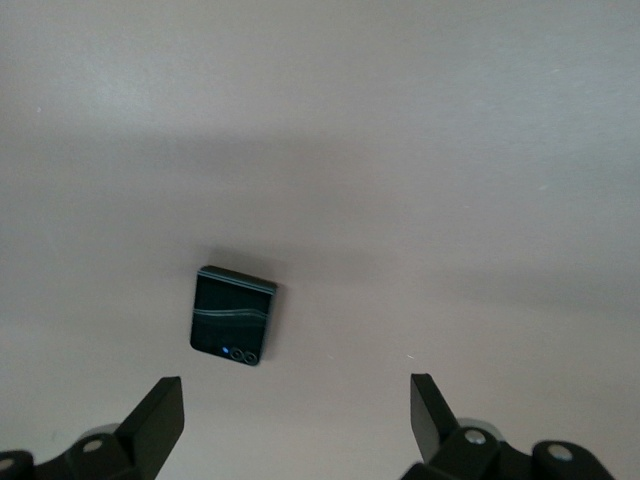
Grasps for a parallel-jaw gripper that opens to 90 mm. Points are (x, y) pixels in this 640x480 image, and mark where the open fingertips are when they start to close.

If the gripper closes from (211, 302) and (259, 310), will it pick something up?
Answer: No

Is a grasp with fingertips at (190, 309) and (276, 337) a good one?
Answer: Yes

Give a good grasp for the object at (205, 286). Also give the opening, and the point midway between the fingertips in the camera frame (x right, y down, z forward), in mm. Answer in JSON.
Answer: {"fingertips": [[188, 302], [280, 328]], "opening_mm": 90, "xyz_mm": [-82, 68, 359]}

